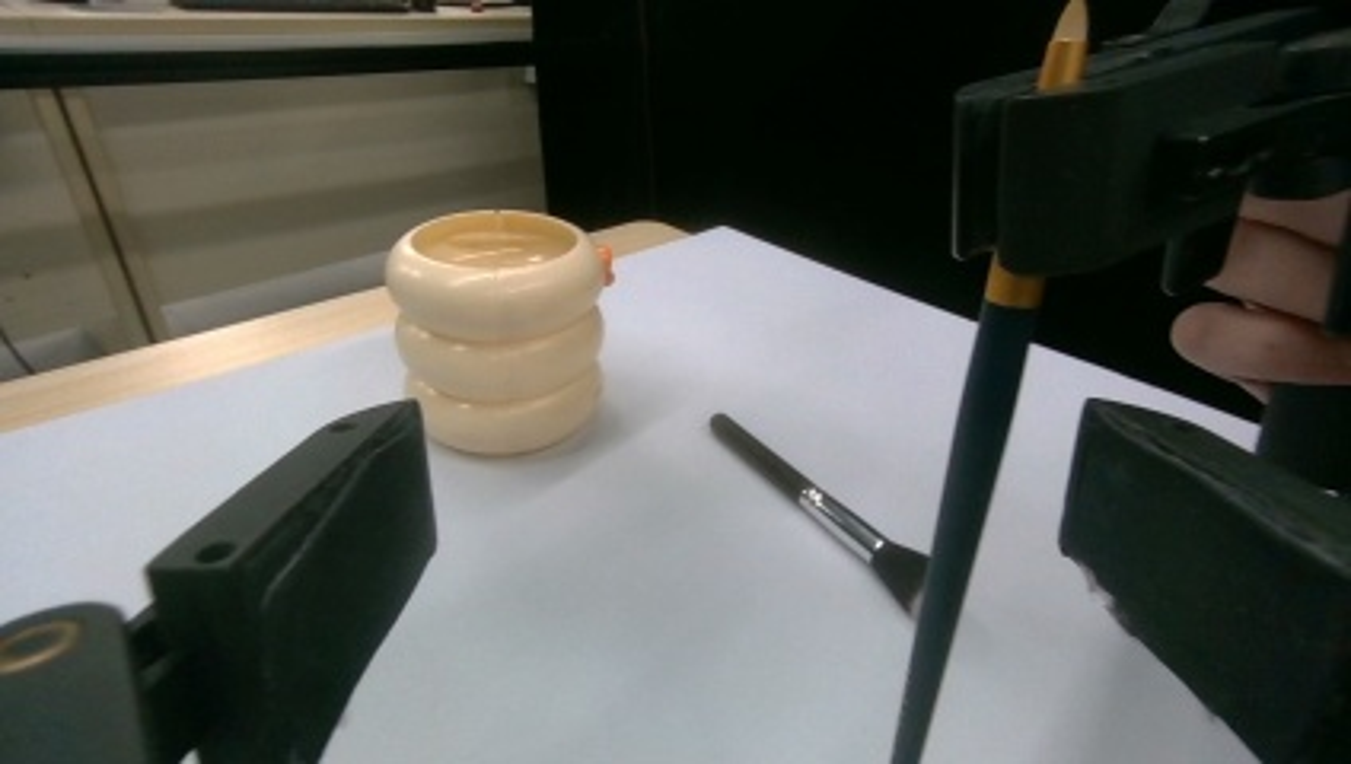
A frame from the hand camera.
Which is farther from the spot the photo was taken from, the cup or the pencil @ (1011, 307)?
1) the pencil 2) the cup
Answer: 2)
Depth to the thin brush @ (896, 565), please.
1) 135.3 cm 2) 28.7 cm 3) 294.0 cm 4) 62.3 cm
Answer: 2)
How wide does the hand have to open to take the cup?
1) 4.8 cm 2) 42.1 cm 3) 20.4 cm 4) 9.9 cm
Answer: 4)
